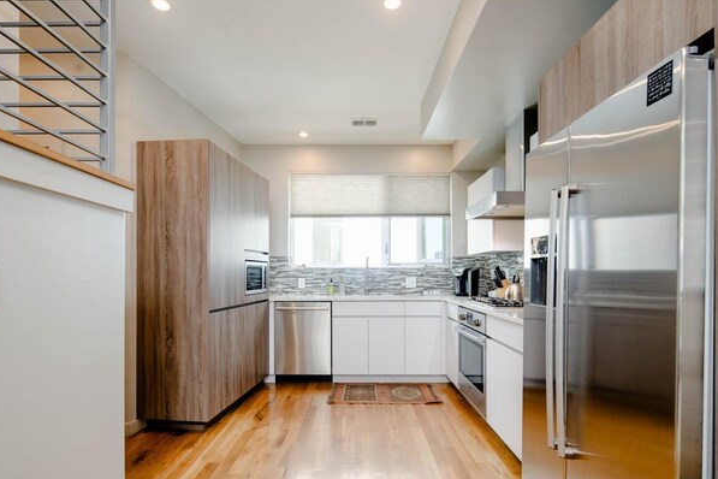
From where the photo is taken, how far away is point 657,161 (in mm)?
1220

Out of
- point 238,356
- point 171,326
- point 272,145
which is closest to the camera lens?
point 171,326

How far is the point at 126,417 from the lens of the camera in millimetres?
3233

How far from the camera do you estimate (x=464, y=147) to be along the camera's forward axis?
188 inches

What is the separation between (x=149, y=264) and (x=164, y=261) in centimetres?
11

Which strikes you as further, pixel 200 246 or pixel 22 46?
pixel 200 246

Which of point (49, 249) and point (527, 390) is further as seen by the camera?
point (527, 390)

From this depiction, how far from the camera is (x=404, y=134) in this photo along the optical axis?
507 cm

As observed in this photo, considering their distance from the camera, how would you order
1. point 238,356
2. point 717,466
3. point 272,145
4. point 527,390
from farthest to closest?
point 272,145 > point 238,356 > point 527,390 > point 717,466

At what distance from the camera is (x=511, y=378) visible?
2.63 meters

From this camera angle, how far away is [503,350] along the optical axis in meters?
2.78

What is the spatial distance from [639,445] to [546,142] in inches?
48.6

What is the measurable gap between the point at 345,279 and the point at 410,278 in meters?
0.78

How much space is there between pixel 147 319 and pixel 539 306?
272 cm

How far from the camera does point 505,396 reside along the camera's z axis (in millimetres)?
2734

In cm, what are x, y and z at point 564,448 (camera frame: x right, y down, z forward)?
(78, 79, 167)

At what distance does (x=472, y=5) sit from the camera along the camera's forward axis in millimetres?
2242

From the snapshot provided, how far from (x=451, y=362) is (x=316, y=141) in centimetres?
293

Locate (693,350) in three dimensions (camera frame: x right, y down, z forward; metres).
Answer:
(0.83, 0.28, 1.09)

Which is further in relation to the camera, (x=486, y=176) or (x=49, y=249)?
(x=486, y=176)

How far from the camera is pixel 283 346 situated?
15.5 feet

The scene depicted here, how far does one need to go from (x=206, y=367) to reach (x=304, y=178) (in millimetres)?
2831

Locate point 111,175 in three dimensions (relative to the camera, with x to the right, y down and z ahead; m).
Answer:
(-0.80, -0.21, 1.47)
